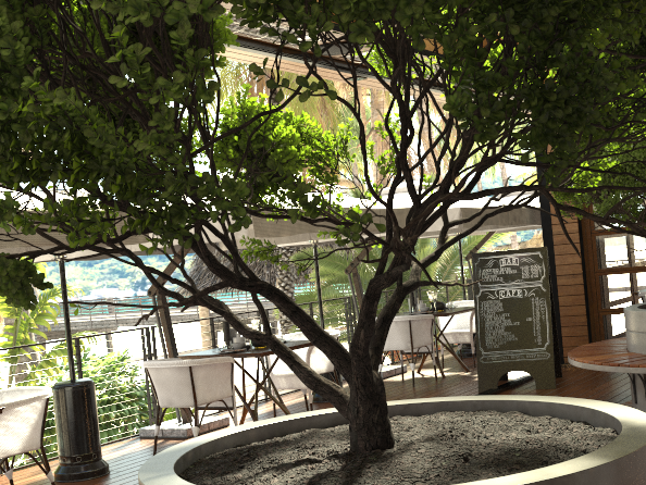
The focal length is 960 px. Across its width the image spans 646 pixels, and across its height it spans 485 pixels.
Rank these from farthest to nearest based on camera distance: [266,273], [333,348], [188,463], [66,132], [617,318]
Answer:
[266,273]
[617,318]
[188,463]
[333,348]
[66,132]

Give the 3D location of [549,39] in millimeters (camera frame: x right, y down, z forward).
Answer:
(409, -366, 1728)

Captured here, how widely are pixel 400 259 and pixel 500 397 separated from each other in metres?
1.28

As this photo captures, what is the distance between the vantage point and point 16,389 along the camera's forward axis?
665cm

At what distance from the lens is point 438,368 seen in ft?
36.2

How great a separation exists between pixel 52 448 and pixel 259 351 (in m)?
7.07

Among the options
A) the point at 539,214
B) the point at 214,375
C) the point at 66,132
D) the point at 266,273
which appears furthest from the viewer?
the point at 266,273

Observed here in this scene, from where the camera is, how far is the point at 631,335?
7.30 meters

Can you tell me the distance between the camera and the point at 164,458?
312 cm

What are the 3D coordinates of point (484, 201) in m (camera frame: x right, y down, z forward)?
(1.82, -0.46, 10.76)

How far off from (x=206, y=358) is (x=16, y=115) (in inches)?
231

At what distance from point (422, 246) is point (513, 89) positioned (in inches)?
631

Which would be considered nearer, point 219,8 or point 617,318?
point 219,8

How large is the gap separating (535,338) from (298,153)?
19.7 feet

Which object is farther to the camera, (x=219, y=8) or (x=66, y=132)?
(x=66, y=132)

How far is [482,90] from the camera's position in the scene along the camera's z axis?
1.74 metres

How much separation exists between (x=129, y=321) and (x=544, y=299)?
38221 millimetres

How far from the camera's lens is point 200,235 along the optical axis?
2.72 metres

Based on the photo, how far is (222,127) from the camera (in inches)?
163

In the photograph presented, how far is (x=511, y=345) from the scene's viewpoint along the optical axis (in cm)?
951

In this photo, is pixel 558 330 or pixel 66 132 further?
pixel 558 330

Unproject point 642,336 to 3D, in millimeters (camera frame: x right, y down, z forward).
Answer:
(2404, 708, 7119)

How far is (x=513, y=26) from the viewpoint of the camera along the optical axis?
167cm
